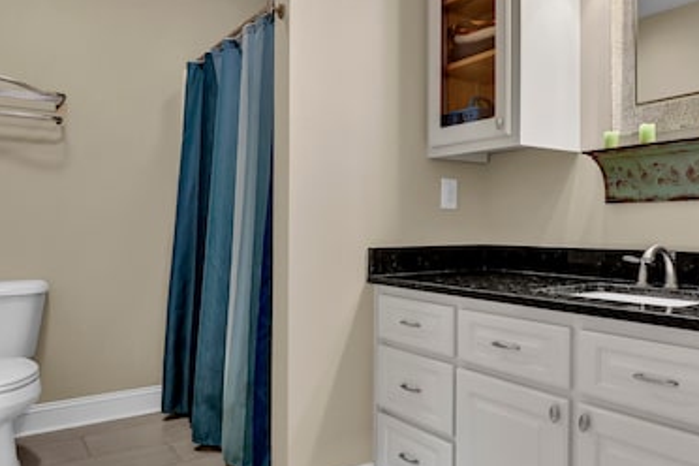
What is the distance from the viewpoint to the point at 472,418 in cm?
169

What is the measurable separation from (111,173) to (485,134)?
2.07 meters

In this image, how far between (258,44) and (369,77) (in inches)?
20.6

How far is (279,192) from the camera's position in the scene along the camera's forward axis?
6.82 feet

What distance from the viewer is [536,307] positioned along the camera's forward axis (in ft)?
4.82

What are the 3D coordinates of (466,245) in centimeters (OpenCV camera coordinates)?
(50, 5, 239)

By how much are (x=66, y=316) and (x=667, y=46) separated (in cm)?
294

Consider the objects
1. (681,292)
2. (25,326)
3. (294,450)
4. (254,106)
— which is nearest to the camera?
(681,292)

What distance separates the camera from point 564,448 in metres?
1.39

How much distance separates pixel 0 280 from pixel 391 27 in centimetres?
214

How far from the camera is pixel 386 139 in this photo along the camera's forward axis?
221 cm

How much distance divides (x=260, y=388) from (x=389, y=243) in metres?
0.70

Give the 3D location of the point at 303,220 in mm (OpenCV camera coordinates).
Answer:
(-144, -43, 2039)

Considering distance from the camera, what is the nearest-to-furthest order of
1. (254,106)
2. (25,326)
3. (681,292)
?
(681,292)
(254,106)
(25,326)

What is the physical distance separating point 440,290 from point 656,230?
74cm

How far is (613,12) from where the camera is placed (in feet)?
6.13

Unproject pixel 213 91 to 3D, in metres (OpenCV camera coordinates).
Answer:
(-0.65, -0.70, 3.01)

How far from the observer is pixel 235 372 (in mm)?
2477

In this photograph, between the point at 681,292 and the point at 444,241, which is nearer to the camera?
the point at 681,292

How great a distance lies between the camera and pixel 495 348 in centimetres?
161

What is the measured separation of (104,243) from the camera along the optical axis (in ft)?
10.5

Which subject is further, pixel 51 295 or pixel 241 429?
pixel 51 295
